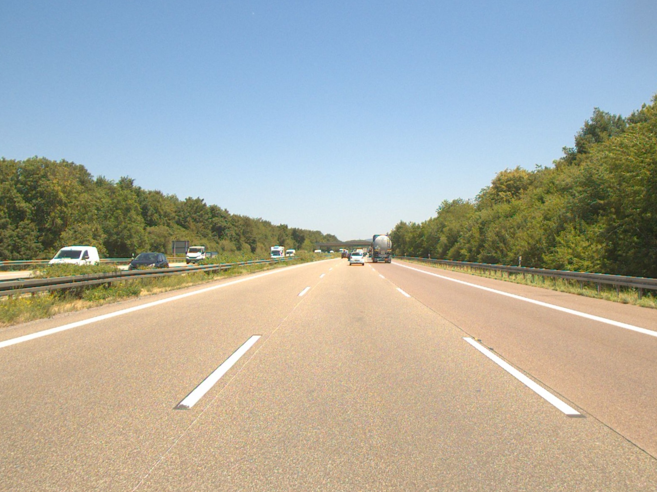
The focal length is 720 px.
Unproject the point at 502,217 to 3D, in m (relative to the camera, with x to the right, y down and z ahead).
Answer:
(18.31, -2.92, 75.10)

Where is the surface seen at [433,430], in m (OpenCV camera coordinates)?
(0.90, 1.52, 6.19)

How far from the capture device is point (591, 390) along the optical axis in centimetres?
794

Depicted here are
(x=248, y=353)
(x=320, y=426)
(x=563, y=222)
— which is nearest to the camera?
(x=320, y=426)

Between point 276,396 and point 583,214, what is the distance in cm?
4501

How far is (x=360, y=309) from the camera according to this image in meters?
19.0

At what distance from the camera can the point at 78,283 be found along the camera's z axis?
2158 cm

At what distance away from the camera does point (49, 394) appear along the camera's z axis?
300 inches

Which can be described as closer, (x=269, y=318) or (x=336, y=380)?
(x=336, y=380)

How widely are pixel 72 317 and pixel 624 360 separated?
466 inches

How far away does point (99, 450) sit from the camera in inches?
217

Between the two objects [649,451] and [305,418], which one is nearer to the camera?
[649,451]

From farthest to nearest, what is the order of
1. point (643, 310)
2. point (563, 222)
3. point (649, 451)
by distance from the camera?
point (563, 222)
point (643, 310)
point (649, 451)

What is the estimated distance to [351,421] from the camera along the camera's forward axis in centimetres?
648

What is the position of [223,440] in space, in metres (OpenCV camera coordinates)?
(-0.83, 1.47, 5.75)

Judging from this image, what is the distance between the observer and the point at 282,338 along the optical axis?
12.6 meters

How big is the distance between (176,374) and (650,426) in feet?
17.7

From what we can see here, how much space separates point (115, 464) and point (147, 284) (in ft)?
80.4

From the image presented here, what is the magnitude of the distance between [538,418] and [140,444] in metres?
3.50

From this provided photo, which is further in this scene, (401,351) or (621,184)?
(621,184)

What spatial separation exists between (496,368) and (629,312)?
10.3 metres

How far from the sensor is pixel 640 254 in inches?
1322

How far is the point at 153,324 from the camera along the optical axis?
14.9 meters
